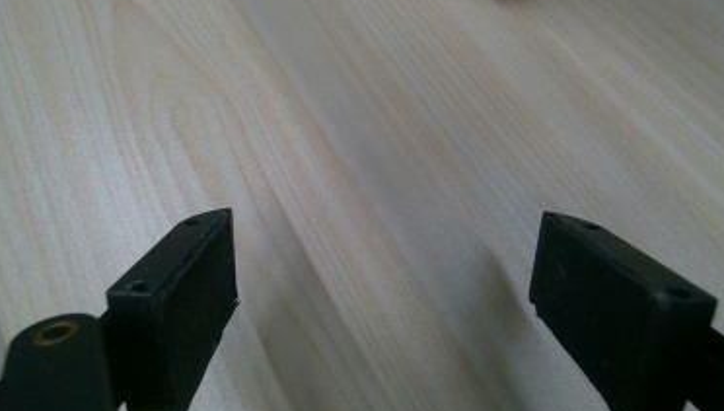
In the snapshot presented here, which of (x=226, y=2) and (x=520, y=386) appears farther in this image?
(x=226, y=2)

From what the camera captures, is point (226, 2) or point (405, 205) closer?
point (405, 205)

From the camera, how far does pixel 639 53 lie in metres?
0.14

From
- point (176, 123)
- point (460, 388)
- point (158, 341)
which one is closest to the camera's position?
point (158, 341)

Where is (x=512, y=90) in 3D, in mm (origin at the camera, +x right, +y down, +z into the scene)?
(48, -36, 136)

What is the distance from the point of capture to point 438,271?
0.387 ft

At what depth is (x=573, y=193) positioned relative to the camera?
125mm

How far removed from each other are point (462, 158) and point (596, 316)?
0.214ft

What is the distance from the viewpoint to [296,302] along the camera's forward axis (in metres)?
0.12

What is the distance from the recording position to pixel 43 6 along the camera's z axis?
14.5 centimetres

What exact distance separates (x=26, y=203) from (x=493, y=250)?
0.14m

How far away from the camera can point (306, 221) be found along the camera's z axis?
0.401ft

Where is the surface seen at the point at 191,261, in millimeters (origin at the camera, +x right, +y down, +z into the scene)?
(-29, 10, 70)

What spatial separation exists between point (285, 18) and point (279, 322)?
10.1 centimetres

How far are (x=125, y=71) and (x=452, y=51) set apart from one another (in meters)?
0.11

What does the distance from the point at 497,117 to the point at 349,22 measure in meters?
0.06

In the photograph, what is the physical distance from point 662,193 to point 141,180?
15.4 cm

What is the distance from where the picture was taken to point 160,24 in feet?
0.47

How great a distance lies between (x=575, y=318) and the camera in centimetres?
7.8

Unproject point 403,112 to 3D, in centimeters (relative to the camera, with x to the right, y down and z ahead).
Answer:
(1.3, -2.9, 13.3)

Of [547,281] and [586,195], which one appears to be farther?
[586,195]

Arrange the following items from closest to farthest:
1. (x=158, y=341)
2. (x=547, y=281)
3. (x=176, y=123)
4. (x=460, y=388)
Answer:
(x=158, y=341), (x=547, y=281), (x=460, y=388), (x=176, y=123)

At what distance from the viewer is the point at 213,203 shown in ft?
0.41
